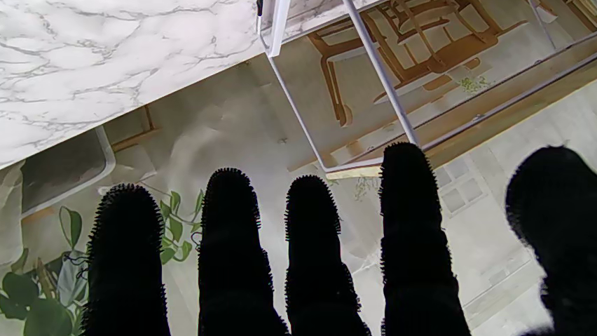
Input: What's the distance to the spot at pixel (x=484, y=27) from the camera position?
Output: The spot at pixel (x=484, y=27) lies at roughly 82.9 centimetres from the camera.
Input: Distance of the spot at pixel (x=44, y=294) relative to the spot at pixel (x=467, y=86)?
Output: distance from the spot at pixel (x=467, y=86) to the spot at pixel (x=44, y=294) is roughly 86.4 centimetres
Input: Please tell me the depth of the spot at pixel (x=33, y=132) as seen from the camera.
Output: The range from the camera to the spot at pixel (x=33, y=132) is 42.1 centimetres.
Input: So how much further back is the spot at pixel (x=44, y=294) than the spot at pixel (x=48, y=41), then?
Output: The spot at pixel (x=44, y=294) sits deeper in the scene than the spot at pixel (x=48, y=41), by 39.6 centimetres.
